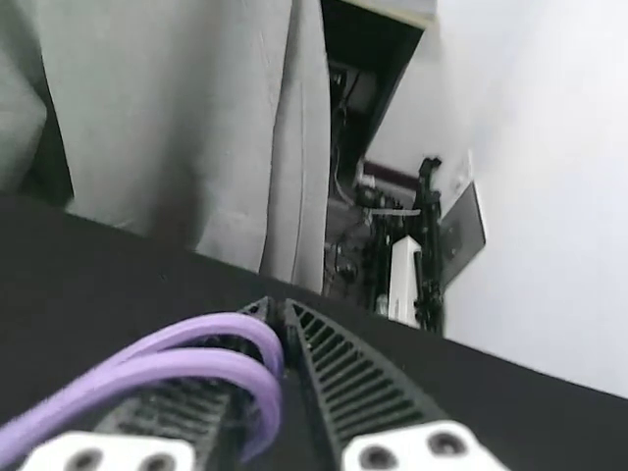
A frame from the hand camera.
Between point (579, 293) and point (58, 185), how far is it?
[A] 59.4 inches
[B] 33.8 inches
[B] 33.8 inches
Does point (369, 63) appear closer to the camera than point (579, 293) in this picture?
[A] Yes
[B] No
[B] No
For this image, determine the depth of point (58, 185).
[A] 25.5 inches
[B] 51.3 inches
[A] 25.5 inches
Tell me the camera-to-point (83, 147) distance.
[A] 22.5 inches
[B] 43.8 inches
[A] 22.5 inches
